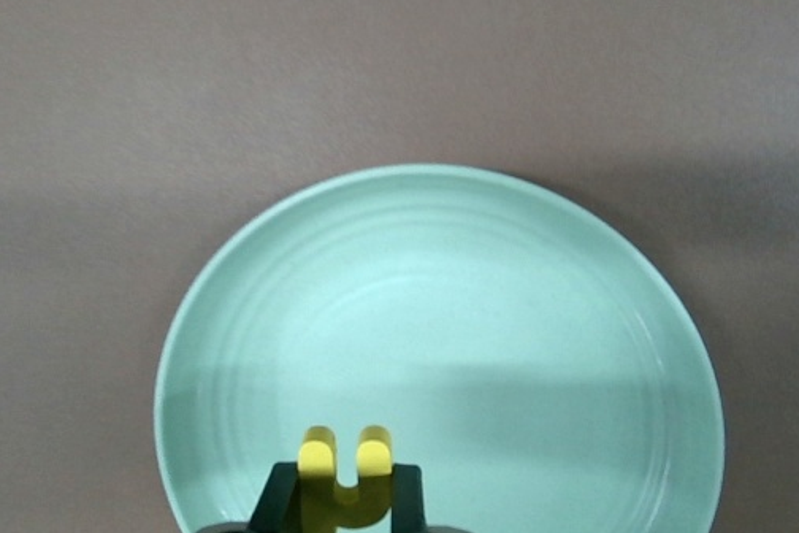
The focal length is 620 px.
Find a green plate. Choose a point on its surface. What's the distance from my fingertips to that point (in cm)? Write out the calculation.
Where the fingertips would meet: at (345, 518), depth ≈ 16.4 cm
Green plate: at (451, 306), depth ≈ 22.7 cm
Forward = object depth − fingertip depth = 22.7 − 16.4 = 6.3 cm
Right of the fingertips ≈ 3.5 cm
Down from the fingertips ≈ -5.5 cm
Straight-line distance = √(forward² + right² + down²) = √(6.3² + 3.5² + (-5.5)²) = 9.1 cm
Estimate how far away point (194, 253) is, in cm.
24.4
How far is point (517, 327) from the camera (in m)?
0.22
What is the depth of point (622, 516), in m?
0.22
